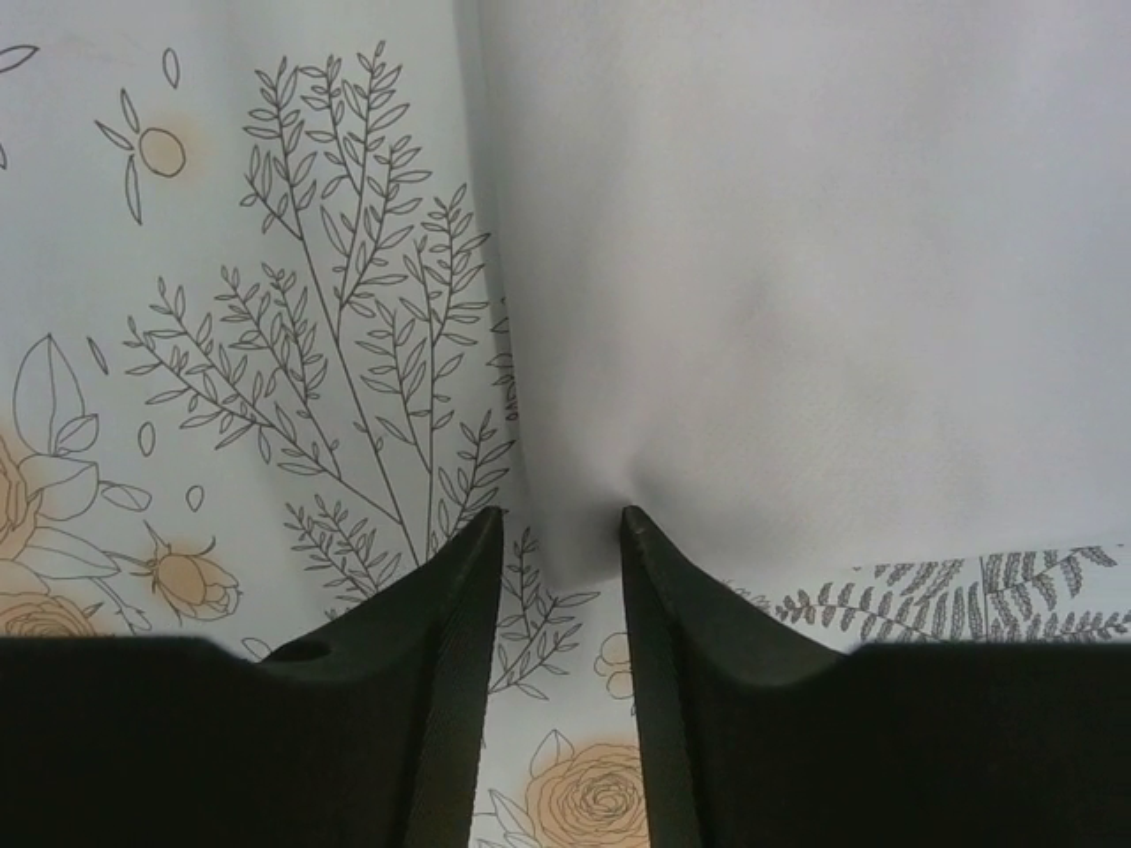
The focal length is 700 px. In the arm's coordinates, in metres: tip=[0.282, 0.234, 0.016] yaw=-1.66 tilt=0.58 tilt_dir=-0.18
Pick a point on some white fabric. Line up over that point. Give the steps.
White fabric: pixel (819, 246)
Where the gripper would land: (559, 520)
Offset right in the picture ≈ 0.050 m
Offset up in the picture ≈ 0.058 m
Picture right, in the arm's axes = (cos(yaw), sin(yaw)) = (cos(-1.66), sin(-1.66)) = (-0.089, -0.996)
Picture up, in the arm's axes = (-sin(yaw), cos(yaw)) = (0.996, -0.089)
Move = offset right · picture right + offset up · picture up = 0.050 · (-0.089, -0.996) + 0.058 · (0.996, -0.089) = (0.053, -0.055) m
Target = tip + move = (0.282, 0.234) + (0.053, -0.055) = (0.335, 0.179) m
Distance to move = √(0.053² + (-0.055)²) = 0.076 m
Lined up before moving (within 0.02 m)? 0.076 ≥ 0.02, so no
